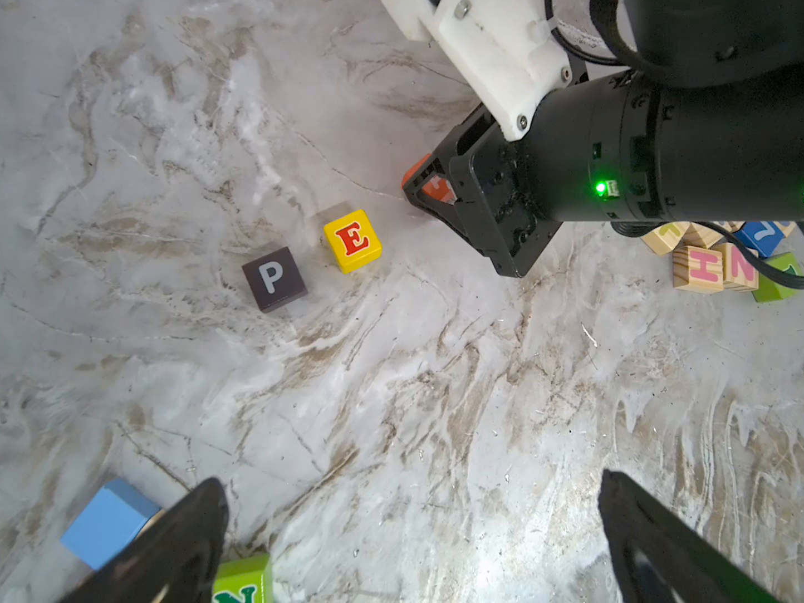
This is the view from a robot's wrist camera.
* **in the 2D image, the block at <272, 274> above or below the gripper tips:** above
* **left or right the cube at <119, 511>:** left
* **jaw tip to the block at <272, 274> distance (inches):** 6.7
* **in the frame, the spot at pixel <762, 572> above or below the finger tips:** below
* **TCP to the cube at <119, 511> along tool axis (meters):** 0.062
